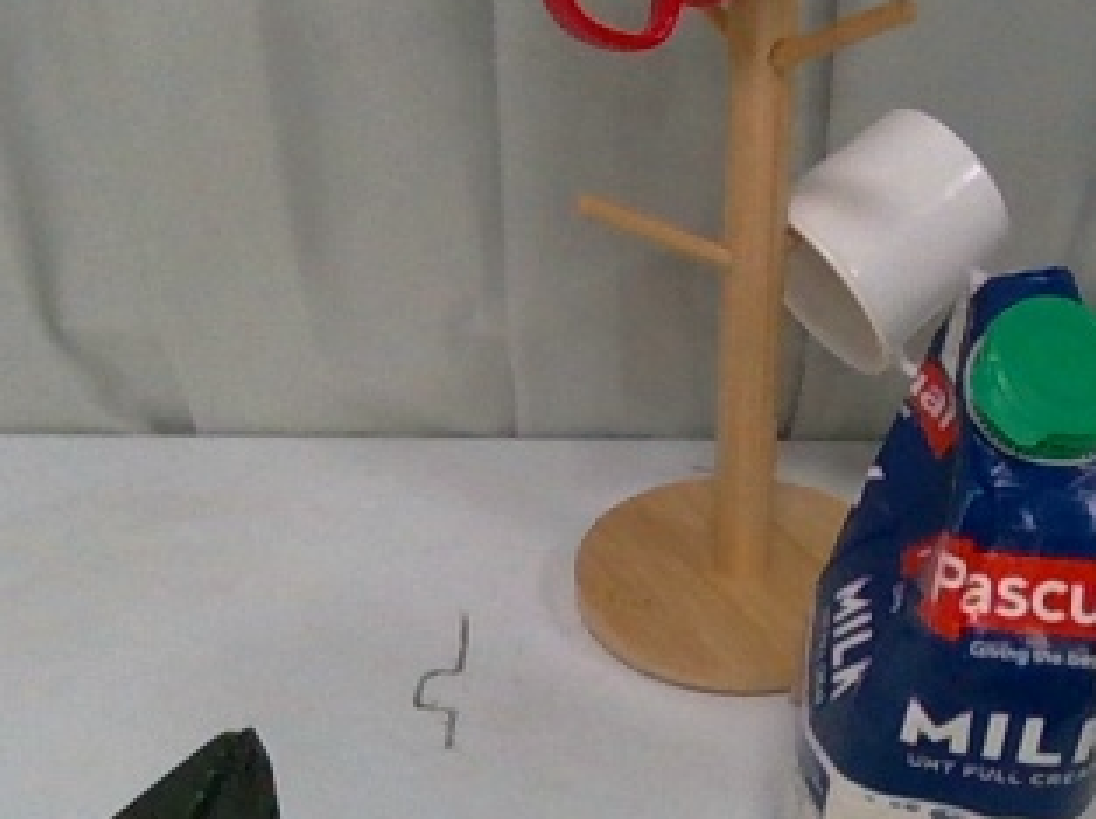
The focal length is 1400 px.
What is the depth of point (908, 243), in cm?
46.3
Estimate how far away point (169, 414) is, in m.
0.626
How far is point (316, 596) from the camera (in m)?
0.534
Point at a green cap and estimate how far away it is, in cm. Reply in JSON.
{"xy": [1055, 376], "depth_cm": 26.4}
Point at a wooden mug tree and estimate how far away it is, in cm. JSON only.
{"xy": [698, 572], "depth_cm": 52.6}
